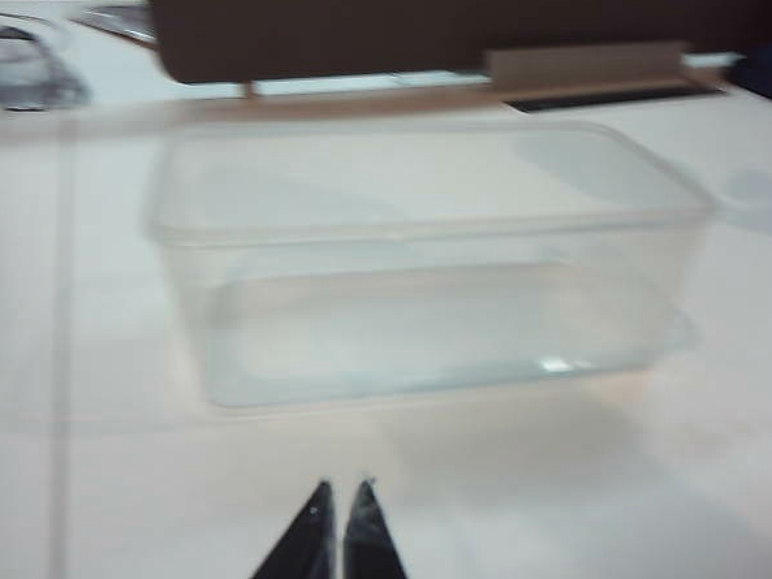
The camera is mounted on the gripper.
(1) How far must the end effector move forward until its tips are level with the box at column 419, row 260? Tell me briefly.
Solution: Approximately 0.320 m.
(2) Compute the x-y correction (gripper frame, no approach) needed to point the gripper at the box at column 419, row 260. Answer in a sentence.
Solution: Move the gripper 0.018 m to the right and 0.127 m down.
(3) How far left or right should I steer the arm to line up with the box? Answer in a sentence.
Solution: It's 0.018 m to the right.
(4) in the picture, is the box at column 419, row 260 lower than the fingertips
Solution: No.
